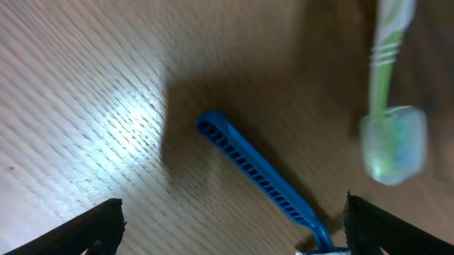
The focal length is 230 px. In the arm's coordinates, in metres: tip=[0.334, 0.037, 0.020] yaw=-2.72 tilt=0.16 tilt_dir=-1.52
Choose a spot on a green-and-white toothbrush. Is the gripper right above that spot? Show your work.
Green-and-white toothbrush: at (393, 128)
Going straight down, the gripper lands at: (223, 171)
Error right in the image ~ 0.082 m
Error up in the image ~ 0.029 m
Image right, in the arm's axes = (cos(yaw), sin(yaw)) = (cos(-2.72), sin(-2.72)) = (-0.912, -0.409)
Image up, in the arm's axes = (-sin(yaw), cos(yaw)) = (0.409, -0.912)
Move = error right * image right + error up * image up = 0.082 * (-0.912, -0.409) + 0.029 * (0.409, -0.912) = (-0.063, -0.060) m
New position = tip + move = (0.334, 0.037) + (-0.063, -0.060) = (0.271, -0.023) m
Length of the move = sqrt((-0.063)**2 + (-0.060)**2) = 0.087 m
Lined up (within 0.02 m)? 0.087 >= 0.02, so no
